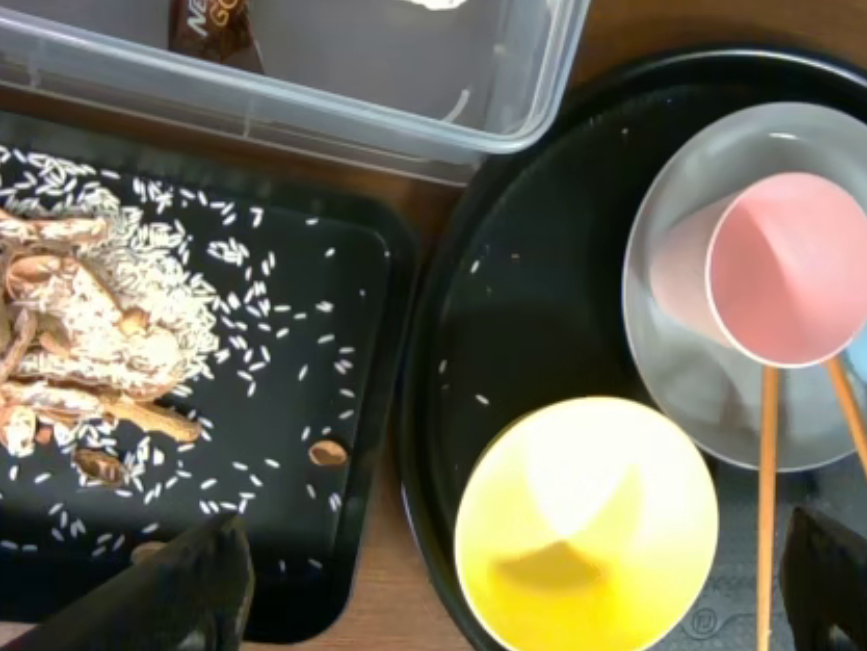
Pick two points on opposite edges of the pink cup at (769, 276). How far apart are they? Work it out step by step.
True span ≈ 7.8 cm
Opposite edges: (729, 195), (813, 363)
Span in pixels = √((813 - 729)² + (363 - 195)²) = 188 px
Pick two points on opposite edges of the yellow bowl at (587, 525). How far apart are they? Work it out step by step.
True span ≈ 11.9 cm
Opposite edges: (456, 533), (716, 533)
Span in pixels = 716 - 456 = 260 px
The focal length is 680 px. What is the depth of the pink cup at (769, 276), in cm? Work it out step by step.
Distance from the camera = focal length × true span / span in pixels = 680 × 7.8 / 188 = 28.2 cm
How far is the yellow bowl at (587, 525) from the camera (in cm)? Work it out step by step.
Distance from the camera = focal length × true span / span in pixels = 680 × 11.9 / 260 = 31.1 cm
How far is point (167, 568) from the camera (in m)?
0.075
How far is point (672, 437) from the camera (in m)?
0.302
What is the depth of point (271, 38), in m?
0.297
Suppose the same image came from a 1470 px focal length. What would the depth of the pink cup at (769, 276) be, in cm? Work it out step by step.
Distance from the camera = focal length × true span / span in pixels = 1470 × 7.8 / 188 = 61.0 cm
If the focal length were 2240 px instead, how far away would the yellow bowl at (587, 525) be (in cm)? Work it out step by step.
Distance from the camera = focal length × true span / span in pixels = 2240 × 11.9 / 260 = 102.5 cm
